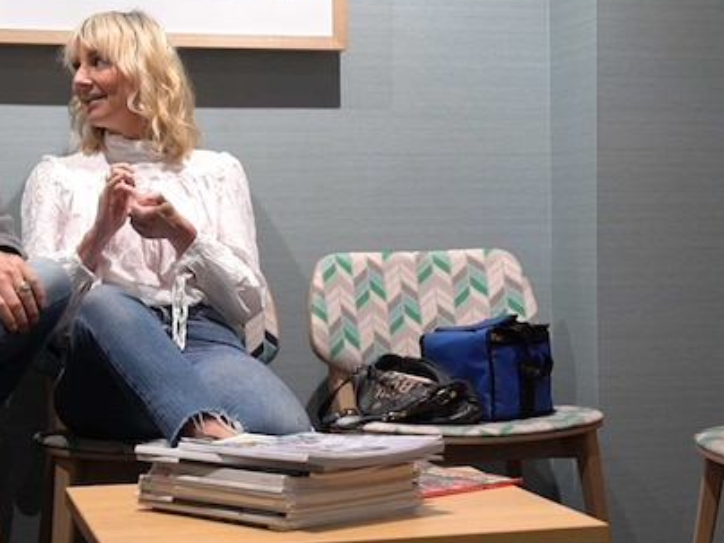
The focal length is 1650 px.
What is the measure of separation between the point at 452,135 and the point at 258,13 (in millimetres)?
523

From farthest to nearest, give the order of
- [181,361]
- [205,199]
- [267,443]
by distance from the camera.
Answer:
1. [205,199]
2. [181,361]
3. [267,443]

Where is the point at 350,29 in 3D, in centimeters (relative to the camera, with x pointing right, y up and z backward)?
(-3, 55, -375)

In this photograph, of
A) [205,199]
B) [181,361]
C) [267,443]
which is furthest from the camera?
[205,199]

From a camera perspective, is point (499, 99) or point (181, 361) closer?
point (181, 361)

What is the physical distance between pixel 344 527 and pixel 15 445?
1.91 m

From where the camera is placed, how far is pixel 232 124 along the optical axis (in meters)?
3.69

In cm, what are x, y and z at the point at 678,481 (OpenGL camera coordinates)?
(70, -46, -362)

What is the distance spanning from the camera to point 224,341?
3167mm

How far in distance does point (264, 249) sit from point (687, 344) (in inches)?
38.0

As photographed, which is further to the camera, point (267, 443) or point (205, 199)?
point (205, 199)

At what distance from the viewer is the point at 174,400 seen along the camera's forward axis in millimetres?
2714

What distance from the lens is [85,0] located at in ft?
11.8

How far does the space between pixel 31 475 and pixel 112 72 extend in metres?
0.90

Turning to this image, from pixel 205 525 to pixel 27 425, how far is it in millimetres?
1829

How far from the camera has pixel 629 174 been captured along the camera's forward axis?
3597mm

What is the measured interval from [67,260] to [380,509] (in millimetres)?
1348

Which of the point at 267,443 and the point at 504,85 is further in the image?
the point at 504,85

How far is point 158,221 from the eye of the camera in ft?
9.99

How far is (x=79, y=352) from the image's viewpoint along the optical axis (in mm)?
2931

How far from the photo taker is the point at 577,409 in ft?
10.9

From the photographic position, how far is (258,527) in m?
1.83

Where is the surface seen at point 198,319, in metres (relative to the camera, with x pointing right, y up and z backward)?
(-0.31, -0.09, -3.17)
